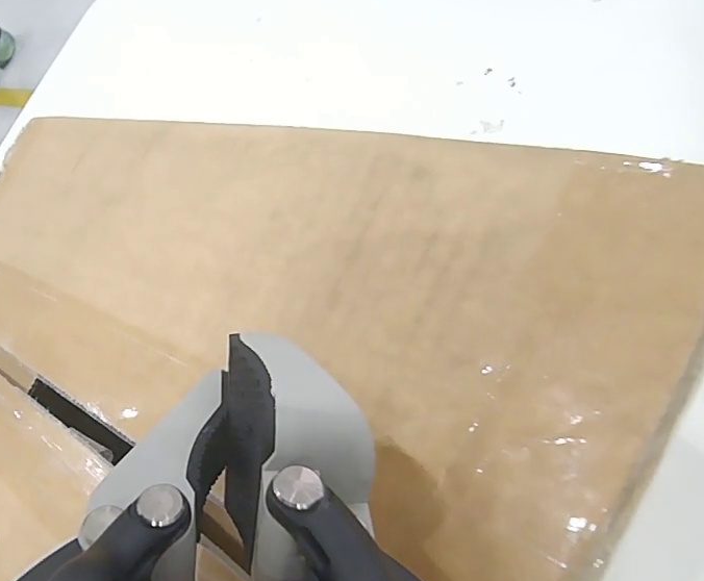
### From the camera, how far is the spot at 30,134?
Approximately 0.242 m

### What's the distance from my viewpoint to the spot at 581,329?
Approximately 0.110 m

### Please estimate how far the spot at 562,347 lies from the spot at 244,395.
Approximately 0.066 m

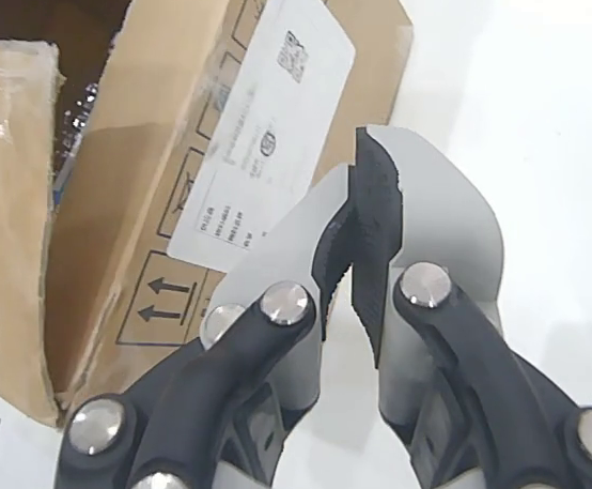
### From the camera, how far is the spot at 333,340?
Approximately 0.313 m

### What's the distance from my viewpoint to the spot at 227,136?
Approximately 0.198 m

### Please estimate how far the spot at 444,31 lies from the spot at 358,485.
Approximately 0.271 m

